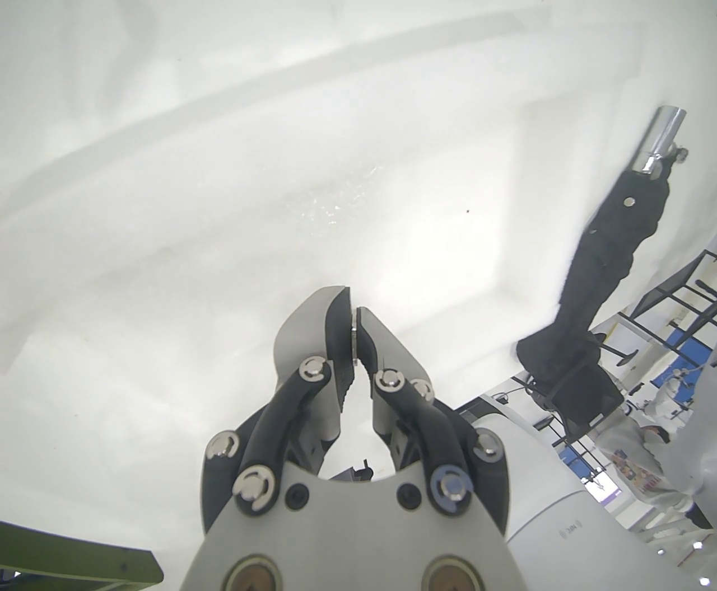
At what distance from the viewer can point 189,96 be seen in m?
0.08

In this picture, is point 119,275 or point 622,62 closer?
point 119,275

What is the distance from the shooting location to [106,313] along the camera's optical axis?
98mm

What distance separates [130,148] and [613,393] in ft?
6.81

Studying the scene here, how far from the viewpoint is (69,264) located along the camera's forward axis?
0.280 feet

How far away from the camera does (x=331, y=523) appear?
0.05 meters

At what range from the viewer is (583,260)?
23.1 centimetres

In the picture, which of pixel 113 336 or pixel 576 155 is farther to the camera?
pixel 576 155

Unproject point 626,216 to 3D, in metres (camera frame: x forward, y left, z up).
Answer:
(0.206, -0.226, 0.075)

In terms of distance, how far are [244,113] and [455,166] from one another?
0.10 m

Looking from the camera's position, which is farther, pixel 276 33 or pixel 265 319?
pixel 265 319

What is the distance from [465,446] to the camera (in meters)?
0.07

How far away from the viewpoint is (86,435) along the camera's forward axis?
132 millimetres

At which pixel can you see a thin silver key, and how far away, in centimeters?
[355, 343], 12.3 centimeters

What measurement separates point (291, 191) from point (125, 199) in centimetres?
5.5

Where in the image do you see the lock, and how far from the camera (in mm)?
[610, 252], 228 mm

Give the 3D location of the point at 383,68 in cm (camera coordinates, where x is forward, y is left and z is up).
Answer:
(9.3, -1.1, 8.6)

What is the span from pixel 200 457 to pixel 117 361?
0.401 feet

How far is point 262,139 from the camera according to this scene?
90 millimetres
